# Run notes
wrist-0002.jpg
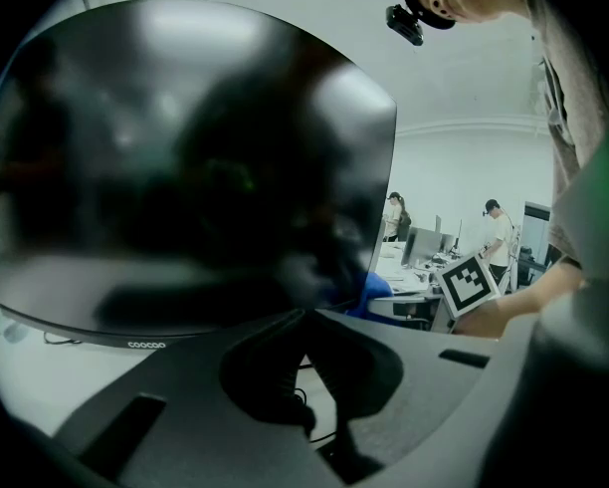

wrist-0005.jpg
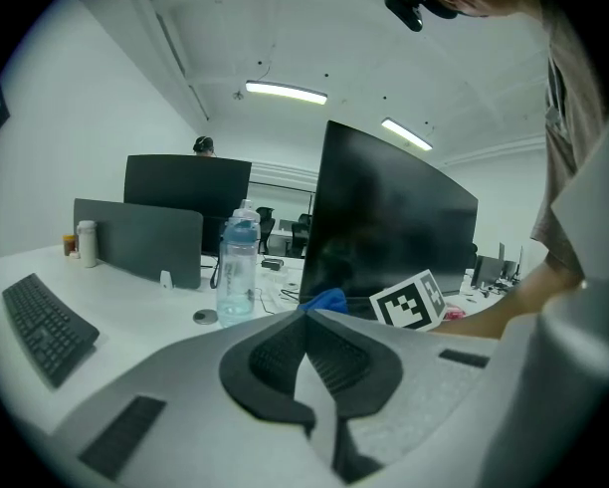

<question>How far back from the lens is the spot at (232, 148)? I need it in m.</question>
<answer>approximately 2.874 meters</answer>
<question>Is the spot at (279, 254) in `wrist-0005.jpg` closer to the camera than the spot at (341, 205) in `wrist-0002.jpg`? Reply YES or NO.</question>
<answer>NO</answer>
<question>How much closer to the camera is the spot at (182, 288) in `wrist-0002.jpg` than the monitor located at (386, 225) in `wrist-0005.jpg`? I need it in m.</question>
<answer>0.183 meters</answer>
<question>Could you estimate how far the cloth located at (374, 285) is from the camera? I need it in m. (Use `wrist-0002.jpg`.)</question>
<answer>approximately 0.258 meters</answer>
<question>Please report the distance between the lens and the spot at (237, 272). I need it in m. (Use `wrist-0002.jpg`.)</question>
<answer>approximately 0.130 meters</answer>
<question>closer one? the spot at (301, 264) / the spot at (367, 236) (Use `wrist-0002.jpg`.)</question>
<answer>the spot at (301, 264)</answer>
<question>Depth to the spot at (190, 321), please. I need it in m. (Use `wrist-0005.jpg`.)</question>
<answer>approximately 0.289 meters</answer>
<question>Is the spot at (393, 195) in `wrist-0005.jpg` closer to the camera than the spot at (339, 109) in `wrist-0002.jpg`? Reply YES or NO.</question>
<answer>NO</answer>
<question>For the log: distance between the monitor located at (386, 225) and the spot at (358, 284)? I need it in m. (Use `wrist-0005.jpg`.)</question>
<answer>approximately 0.138 meters</answer>
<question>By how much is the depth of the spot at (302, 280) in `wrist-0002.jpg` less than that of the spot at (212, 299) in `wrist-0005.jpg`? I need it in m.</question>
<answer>0.229 meters</answer>
